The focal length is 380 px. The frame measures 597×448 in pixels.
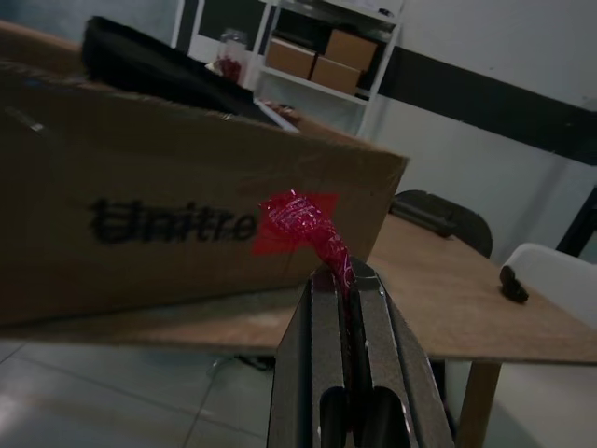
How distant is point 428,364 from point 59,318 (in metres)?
0.24

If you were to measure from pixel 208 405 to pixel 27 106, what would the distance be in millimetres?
1049

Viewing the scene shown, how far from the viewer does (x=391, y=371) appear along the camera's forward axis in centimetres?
6.7

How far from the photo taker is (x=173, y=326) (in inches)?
10.79

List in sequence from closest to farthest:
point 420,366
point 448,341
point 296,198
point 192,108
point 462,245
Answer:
point 420,366 < point 296,198 < point 192,108 < point 448,341 < point 462,245

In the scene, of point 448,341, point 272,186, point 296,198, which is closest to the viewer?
point 296,198

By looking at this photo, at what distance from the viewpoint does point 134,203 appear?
0.23 meters

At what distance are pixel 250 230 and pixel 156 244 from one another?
0.07 m

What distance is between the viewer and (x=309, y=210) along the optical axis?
90 mm

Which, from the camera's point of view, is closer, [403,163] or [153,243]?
[153,243]

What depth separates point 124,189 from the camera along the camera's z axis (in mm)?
225

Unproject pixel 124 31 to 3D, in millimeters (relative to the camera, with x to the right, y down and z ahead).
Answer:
(-140, -152, 299)

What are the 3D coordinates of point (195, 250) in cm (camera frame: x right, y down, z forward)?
(-7.8, 2.0, 27.9)

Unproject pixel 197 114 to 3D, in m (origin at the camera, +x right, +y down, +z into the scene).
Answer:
(-0.064, -0.067, 0.232)

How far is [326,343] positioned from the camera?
2.80 inches

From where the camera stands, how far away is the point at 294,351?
7.2 cm

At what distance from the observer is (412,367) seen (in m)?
0.07

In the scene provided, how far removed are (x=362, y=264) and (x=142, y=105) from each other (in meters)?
0.17

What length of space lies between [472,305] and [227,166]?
411 mm

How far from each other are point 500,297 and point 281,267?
0.42 meters

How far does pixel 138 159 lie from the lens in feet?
0.73

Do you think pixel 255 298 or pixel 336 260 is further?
pixel 255 298
